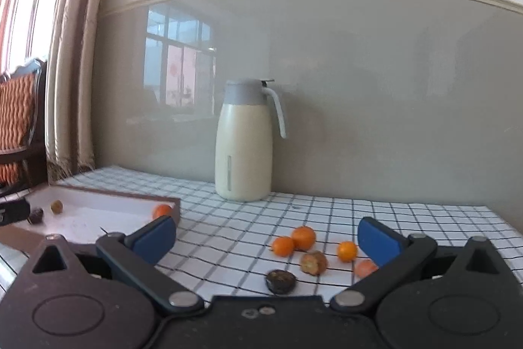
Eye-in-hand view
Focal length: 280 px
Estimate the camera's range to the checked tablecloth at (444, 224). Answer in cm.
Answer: 50.2 cm
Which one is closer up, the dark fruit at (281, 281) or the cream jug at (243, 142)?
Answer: the dark fruit
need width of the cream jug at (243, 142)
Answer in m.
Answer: 0.132 m
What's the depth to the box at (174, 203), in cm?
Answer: 50.1 cm
